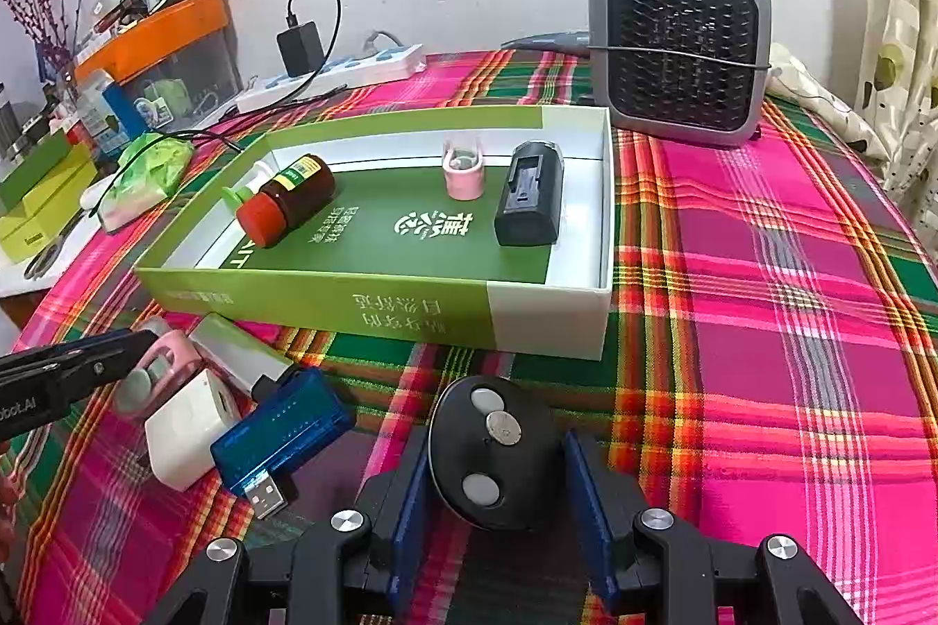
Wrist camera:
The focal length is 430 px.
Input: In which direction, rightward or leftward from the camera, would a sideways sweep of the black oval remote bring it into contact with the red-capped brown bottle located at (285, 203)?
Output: Leftward.
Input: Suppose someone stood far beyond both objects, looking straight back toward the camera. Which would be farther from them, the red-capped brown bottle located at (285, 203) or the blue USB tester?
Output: The blue USB tester.
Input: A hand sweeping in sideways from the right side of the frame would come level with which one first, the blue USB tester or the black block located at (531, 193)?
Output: The black block.
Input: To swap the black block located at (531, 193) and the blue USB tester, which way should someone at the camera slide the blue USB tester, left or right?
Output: Right.
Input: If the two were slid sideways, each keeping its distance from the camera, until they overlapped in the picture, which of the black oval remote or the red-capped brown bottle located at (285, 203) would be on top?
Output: The black oval remote.
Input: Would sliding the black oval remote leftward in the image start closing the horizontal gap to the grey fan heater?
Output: No.
